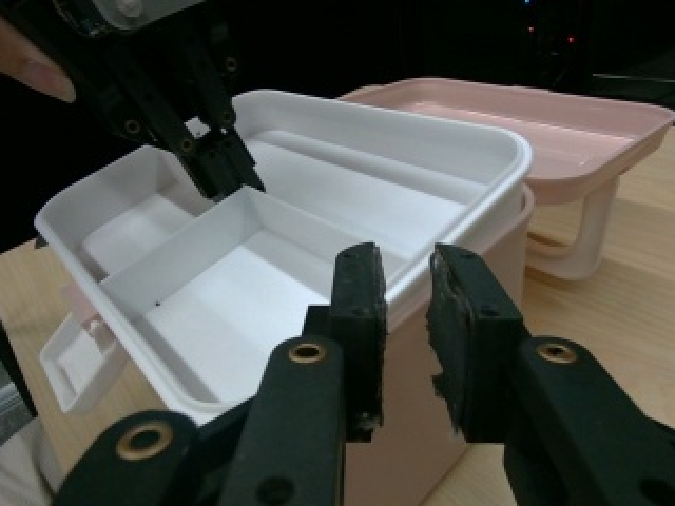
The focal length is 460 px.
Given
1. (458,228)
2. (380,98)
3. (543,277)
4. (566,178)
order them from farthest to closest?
1. (380,98)
2. (543,277)
3. (566,178)
4. (458,228)

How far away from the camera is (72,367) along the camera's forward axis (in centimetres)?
18.6

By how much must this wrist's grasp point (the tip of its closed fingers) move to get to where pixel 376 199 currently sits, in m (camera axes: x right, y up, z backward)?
(0.004, 0.032, -0.109)

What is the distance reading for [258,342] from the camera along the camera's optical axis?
0.566ft

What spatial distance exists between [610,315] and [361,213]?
0.600 feet

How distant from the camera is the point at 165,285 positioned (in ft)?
0.67

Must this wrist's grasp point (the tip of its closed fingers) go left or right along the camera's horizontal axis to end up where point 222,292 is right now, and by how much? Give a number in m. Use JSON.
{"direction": "left", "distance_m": 0.064}

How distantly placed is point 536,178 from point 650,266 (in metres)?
0.17

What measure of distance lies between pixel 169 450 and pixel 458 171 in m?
0.18

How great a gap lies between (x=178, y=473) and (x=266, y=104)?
0.27 m

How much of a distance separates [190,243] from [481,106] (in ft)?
0.86

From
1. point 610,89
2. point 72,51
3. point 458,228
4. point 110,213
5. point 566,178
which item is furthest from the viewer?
point 610,89

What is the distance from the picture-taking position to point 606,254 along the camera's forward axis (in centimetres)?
32.6

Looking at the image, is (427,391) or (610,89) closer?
(427,391)

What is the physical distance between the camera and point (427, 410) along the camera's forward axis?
177 mm

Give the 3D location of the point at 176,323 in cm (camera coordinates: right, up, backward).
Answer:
(-6.6, -2.9, -19.1)

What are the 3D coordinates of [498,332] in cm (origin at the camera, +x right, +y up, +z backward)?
(2.6, -1.3, -7.1)

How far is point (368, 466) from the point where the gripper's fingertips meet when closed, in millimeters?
86

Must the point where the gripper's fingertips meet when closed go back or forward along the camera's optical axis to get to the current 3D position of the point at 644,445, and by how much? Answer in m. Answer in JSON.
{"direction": "back", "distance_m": 0.062}

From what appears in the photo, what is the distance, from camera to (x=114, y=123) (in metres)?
0.18

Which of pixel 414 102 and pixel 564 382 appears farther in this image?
pixel 414 102

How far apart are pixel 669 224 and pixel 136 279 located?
369 millimetres

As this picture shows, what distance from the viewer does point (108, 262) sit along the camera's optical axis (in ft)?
0.78

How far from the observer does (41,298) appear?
1.428 feet

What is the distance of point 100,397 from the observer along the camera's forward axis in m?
0.18

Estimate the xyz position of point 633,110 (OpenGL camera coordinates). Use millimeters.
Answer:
(187, 90, -276)

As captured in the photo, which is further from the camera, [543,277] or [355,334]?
[543,277]
